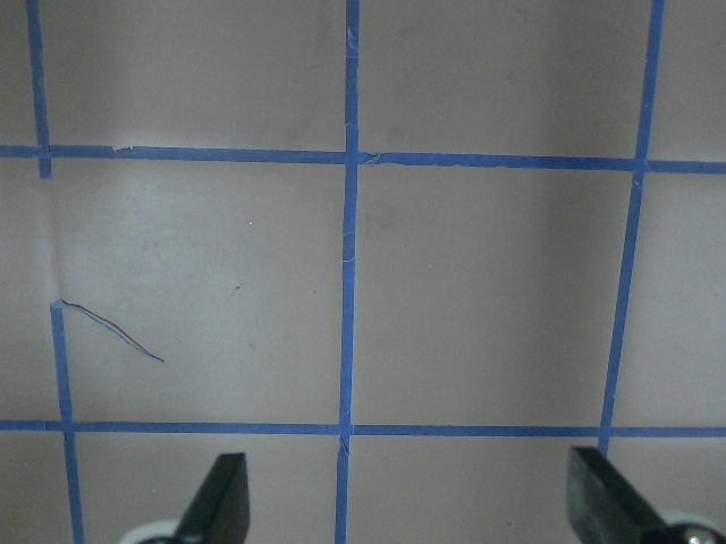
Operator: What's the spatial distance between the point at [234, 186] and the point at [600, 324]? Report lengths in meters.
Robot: 0.336 m
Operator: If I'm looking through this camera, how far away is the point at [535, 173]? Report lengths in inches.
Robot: 17.0 in
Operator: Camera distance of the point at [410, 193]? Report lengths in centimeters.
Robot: 43.3 cm
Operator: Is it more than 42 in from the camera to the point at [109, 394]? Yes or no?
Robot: No
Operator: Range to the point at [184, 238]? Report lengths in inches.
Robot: 17.1 in
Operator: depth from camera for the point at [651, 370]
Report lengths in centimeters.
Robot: 47.0 cm
